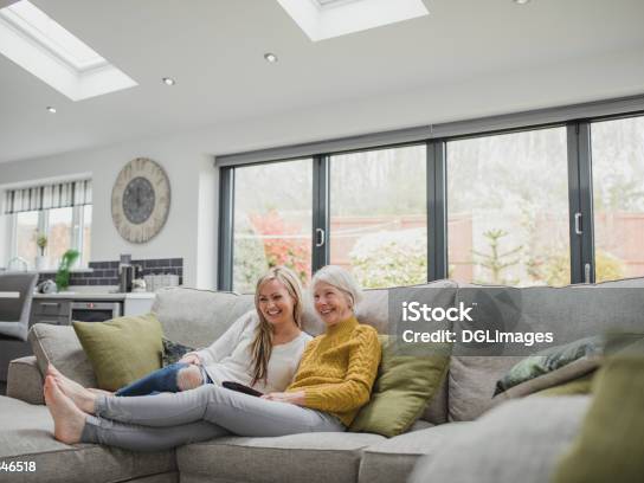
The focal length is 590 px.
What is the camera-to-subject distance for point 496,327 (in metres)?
2.23

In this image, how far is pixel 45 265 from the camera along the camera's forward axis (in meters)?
6.80

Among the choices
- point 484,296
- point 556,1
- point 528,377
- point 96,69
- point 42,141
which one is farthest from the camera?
point 42,141

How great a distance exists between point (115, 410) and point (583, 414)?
1827mm

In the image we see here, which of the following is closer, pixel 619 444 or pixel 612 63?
pixel 619 444

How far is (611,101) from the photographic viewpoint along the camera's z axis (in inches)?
149

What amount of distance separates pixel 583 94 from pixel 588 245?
98 centimetres

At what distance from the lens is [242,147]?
17.2ft

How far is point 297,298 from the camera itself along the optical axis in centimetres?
260

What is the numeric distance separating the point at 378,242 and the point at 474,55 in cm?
159

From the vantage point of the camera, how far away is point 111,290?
5.77 meters

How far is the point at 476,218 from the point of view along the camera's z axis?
431 centimetres

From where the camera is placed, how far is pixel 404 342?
7.56ft

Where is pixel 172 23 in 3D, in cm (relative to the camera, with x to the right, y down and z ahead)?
(-104, -152, 412)

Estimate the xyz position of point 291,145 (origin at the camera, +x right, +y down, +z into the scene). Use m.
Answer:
(-0.26, -0.83, 5.08)

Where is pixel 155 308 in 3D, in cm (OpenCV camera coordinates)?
(-87, 35, 309)

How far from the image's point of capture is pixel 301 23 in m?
3.96

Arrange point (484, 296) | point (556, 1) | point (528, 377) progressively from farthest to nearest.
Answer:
1. point (556, 1)
2. point (484, 296)
3. point (528, 377)

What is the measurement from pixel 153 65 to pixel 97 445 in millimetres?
3446

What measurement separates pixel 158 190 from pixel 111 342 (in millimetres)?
3238

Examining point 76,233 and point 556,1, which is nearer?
point 556,1

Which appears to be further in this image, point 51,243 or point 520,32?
point 51,243

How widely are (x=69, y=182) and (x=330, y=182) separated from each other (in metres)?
3.40
